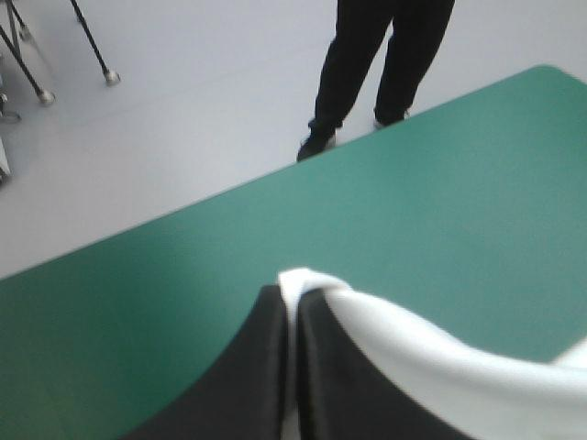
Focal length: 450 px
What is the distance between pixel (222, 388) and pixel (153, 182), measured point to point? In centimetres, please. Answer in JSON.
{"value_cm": 189.9}
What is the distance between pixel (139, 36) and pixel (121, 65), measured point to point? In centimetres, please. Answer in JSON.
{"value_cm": 33.6}
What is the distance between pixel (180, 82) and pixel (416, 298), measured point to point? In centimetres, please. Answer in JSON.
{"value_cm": 209.0}
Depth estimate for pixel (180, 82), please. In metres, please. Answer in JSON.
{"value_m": 2.394}
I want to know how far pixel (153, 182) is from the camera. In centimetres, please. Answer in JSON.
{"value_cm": 188.6}
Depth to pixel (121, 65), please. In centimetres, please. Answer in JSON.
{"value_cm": 256.7}
